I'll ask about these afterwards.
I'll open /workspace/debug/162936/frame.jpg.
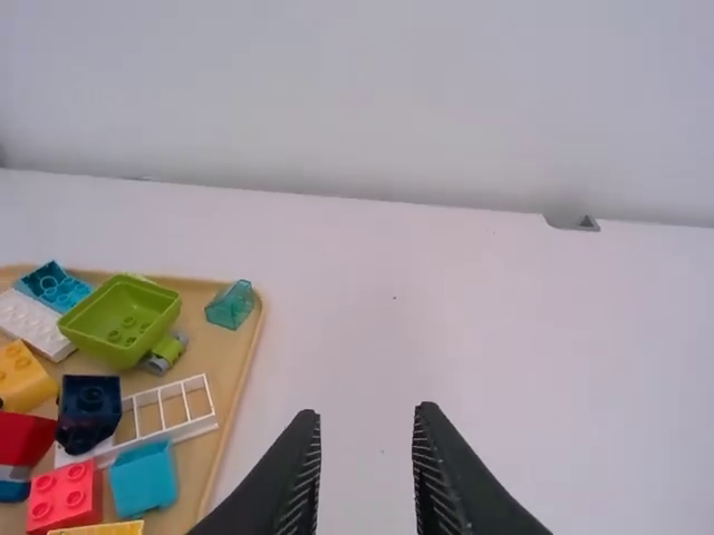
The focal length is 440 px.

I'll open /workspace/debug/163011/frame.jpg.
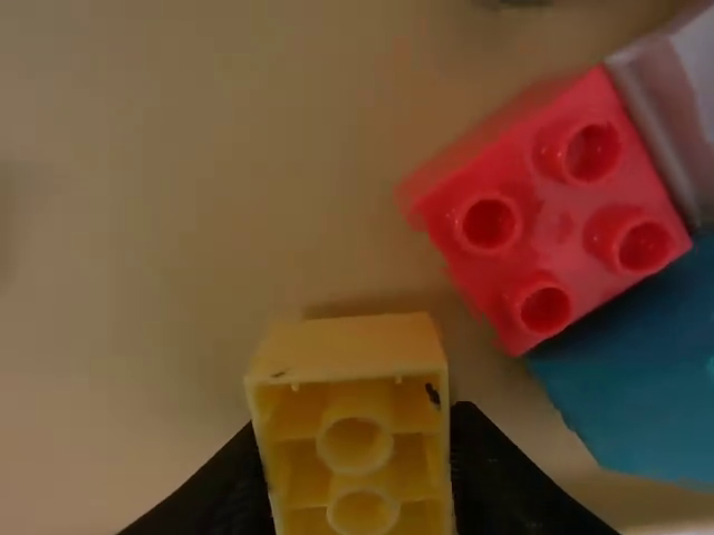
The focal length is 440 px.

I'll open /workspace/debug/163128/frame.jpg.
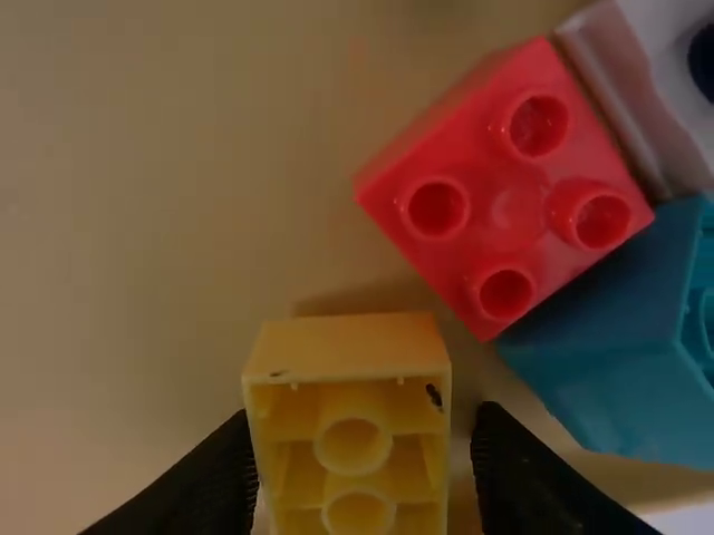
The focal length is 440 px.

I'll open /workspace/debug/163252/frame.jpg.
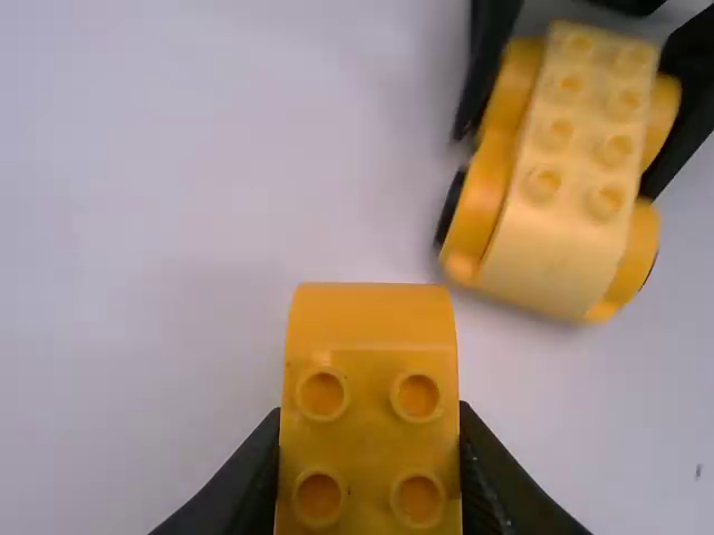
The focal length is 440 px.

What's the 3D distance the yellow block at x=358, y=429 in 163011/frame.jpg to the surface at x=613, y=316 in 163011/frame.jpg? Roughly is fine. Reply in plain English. The real-world distance between the yellow block at x=358, y=429 in 163011/frame.jpg and the surface at x=613, y=316 in 163011/frame.jpg is approximately 49 mm.
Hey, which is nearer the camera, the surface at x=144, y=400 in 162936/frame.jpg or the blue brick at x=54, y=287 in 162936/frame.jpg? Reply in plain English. Depth-wise, of the surface at x=144, y=400 in 162936/frame.jpg and the blue brick at x=54, y=287 in 162936/frame.jpg, the nearer is the surface at x=144, y=400 in 162936/frame.jpg.
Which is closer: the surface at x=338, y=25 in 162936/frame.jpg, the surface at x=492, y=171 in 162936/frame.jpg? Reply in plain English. In the depth comparison of the surface at x=338, y=25 in 162936/frame.jpg and the surface at x=492, y=171 in 162936/frame.jpg, the closer one is the surface at x=338, y=25 in 162936/frame.jpg.
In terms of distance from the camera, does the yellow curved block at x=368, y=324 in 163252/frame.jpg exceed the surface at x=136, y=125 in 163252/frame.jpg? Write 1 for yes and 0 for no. 0
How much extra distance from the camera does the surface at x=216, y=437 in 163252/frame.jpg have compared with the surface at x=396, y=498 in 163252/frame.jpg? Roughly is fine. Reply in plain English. The distance from the camera to the surface at x=216, y=437 in 163252/frame.jpg minus the distance to the surface at x=396, y=498 in 163252/frame.jpg comes out to 61 mm.
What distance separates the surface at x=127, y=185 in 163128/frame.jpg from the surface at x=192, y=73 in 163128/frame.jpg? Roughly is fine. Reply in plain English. In the real scene, the surface at x=127, y=185 in 163128/frame.jpg and the surface at x=192, y=73 in 163128/frame.jpg are separated by 23 mm, point to point.
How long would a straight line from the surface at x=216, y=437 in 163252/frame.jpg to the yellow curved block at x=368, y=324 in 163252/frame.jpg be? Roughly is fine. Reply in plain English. distance from the surface at x=216, y=437 in 163252/frame.jpg to the yellow curved block at x=368, y=324 in 163252/frame.jpg is roughly 79 mm
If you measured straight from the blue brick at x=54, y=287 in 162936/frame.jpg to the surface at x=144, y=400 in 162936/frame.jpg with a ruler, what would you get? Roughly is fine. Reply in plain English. The straight-line distance between the blue brick at x=54, y=287 in 162936/frame.jpg and the surface at x=144, y=400 in 162936/frame.jpg is 162 mm.
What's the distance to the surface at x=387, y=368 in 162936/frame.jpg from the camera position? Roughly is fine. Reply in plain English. From the lens, the surface at x=387, y=368 in 162936/frame.jpg is about 362 mm away.
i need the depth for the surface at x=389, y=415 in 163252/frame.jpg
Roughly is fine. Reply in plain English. The surface at x=389, y=415 in 163252/frame.jpg lies at roughly 77 mm from the camera.
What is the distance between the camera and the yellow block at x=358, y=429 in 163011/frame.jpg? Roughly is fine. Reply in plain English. The z-distance from the camera to the yellow block at x=358, y=429 in 163011/frame.jpg is 75 mm.
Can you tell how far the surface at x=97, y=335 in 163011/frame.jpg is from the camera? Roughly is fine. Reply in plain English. The distance from the camera to the surface at x=97, y=335 in 163011/frame.jpg comes out to 92 mm.
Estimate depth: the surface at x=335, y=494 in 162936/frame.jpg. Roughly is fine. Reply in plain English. The estimated depth of the surface at x=335, y=494 in 162936/frame.jpg from the camera is 283 mm.
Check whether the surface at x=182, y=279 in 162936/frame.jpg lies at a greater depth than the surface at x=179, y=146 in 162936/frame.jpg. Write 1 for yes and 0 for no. 0
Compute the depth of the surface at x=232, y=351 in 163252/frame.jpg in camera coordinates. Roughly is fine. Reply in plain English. Seen from the camera, the surface at x=232, y=351 in 163252/frame.jpg lies at a depth of 141 mm.
